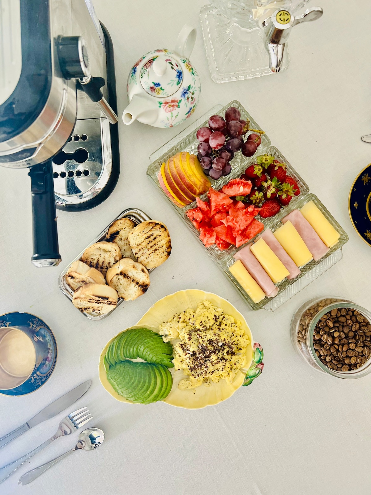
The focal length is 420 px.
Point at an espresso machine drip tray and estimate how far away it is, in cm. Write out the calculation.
Position in the image: (83, 164)
Edge pixels: (65, 208), (100, 118)
Size in the image = √((100 − 65)² + (208 − 118)²) = 97 px
True size ≈ 13.8 cm
Depth = focal length × true size / size in the image = 420 × 13.8 / 97 = 59.8 cm
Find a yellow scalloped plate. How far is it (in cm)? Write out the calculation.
Position in the image: (165, 314)
Edge pixels: (180, 290), (195, 408)
Size in the image = √((195 − 180)² + (408 − 290)²) = 119 px
True size ≈ 17.5 cm
Depth = focal length × true size / size in the image = 420 × 17.5 / 119 = 61.8 cm
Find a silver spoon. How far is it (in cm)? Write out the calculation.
Position in the image: (82, 443)
Edge pixels: (18, 484), (103, 432)
Size in the image = √((103 − 18)² + (484 − 432)²) = 100 px
True size ≈ 15.0 cm
Depth = focal length × true size / size in the image = 420 × 15.0 / 100 = 63.0 cm
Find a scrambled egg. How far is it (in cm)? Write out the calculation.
Position in the image: (206, 345)
Edge pixels: (180, 313), (232, 380)
Size in the image = √((232 − 180)² + (380 − 313)²) = 85 px
True size ≈ 12.4 cm
Depth = focal length × true size / size in the image = 420 × 12.4 / 85 = 61.3 cm
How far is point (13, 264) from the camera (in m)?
0.66
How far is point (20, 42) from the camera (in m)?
0.42
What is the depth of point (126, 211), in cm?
65.6
